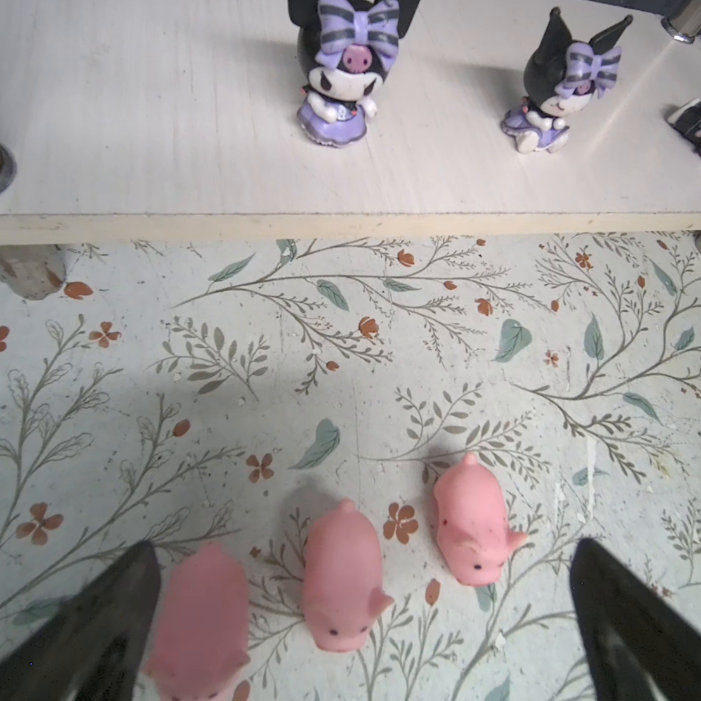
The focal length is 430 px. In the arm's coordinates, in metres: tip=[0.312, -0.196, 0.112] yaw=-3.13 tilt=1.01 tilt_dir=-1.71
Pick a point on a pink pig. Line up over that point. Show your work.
Pink pig: at (475, 538)
Spot straight below the gripper: (310, 576)
Offset right in the image ≈ 0.067 m
Offset up in the image ≈ 0.012 m
Image right, in the arm's axes = (cos(yaw), sin(yaw)) = (cos(-3.13), sin(-3.13)) = (-1.000, -0.012)
Image up, in the arm's axes = (-sin(yaw), cos(yaw)) = (0.012, -1.000)
Move = offset right · image right + offset up · image up = 0.067 · (-1.000, -0.012) + 0.012 · (0.012, -1.000) = (-0.067, -0.013) m
New position = tip + move = (0.312, -0.196) + (-0.067, -0.013) = (0.245, -0.209) m
Length of the move = √((-0.067)² + (-0.013)²) = 0.068 m
Lined up to begin with (within 0.02 m)? 0.068 ≥ 0.02, so no
